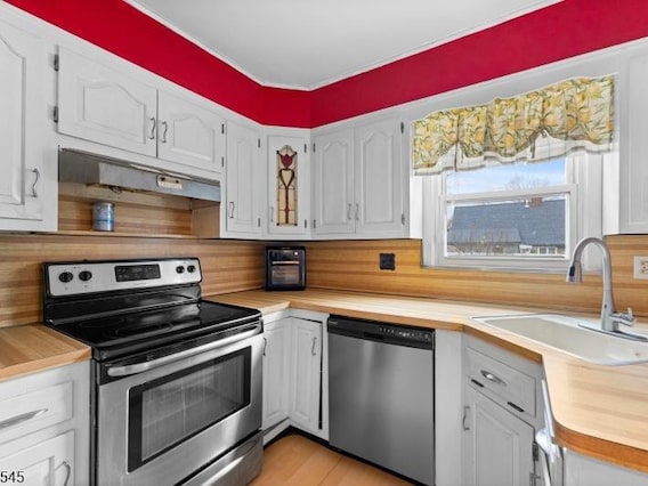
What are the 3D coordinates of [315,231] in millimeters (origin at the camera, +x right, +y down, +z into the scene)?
(-63, -90, 2507)

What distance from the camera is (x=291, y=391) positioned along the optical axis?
6.97 feet

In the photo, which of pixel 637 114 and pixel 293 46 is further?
pixel 293 46

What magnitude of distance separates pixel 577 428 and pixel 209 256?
2.16 metres

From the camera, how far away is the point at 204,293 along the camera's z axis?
7.54 feet

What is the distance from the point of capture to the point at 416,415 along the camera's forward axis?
1658 millimetres

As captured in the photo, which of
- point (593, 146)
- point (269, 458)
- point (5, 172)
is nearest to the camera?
point (5, 172)

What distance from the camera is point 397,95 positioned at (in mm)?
2210

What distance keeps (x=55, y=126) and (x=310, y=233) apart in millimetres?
1562

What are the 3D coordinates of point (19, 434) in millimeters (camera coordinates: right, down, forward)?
(-941, 591, 1050)

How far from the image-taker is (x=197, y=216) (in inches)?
87.7

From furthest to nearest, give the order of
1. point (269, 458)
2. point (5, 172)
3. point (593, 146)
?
point (269, 458) → point (593, 146) → point (5, 172)

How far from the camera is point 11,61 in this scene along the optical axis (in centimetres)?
129

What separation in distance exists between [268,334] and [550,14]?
7.54 feet

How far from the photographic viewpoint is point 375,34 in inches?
78.8

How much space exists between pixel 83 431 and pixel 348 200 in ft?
5.98

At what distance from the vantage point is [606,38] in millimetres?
1546

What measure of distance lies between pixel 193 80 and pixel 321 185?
1.05m

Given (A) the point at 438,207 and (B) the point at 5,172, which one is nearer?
(B) the point at 5,172

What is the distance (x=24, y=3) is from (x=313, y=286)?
2216mm

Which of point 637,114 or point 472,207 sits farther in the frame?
point 472,207

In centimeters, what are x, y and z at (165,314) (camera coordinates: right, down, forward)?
(-82, 37, 176)

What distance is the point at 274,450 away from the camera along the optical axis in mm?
2036
